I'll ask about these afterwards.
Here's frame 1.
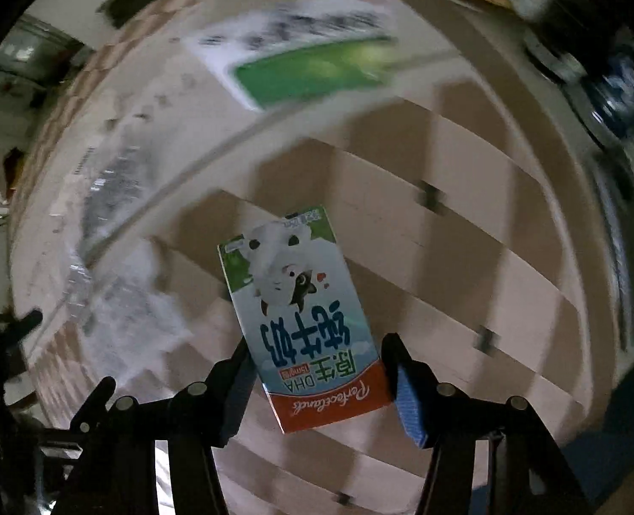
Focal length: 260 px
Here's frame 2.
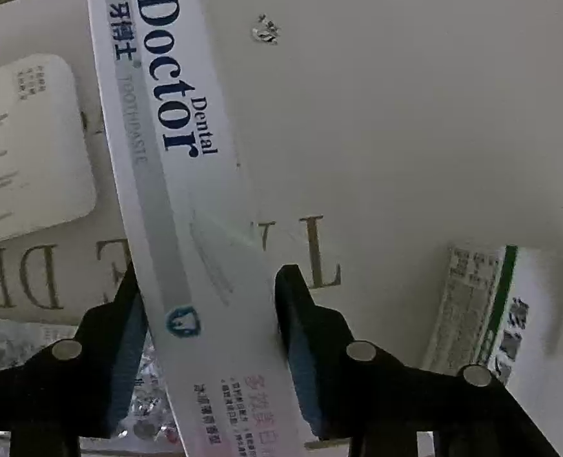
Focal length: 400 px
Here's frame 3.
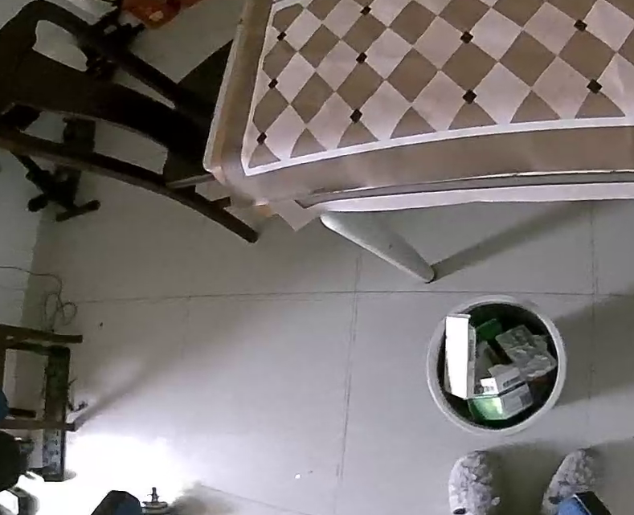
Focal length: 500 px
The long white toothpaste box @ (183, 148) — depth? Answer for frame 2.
0.098 m or so.

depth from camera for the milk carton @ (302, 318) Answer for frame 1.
Roughly 0.100 m from the viewpoint.

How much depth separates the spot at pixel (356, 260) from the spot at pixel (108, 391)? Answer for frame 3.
The spot at pixel (108, 391) sits 0.409 m further back.

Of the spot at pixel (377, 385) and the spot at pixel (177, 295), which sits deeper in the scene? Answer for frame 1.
The spot at pixel (177, 295) is the more distant one.

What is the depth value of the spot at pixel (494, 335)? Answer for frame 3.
The camera is 0.900 m from the spot at pixel (494, 335).

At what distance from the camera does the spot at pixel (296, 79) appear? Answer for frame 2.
It's about 0.132 m away.

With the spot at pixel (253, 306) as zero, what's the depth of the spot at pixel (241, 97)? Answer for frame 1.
0.050 m more distance.

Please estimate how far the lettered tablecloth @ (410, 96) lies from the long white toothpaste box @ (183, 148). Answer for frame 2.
The distance is about 0.086 m.

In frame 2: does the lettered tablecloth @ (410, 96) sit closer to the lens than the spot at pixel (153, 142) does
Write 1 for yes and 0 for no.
0

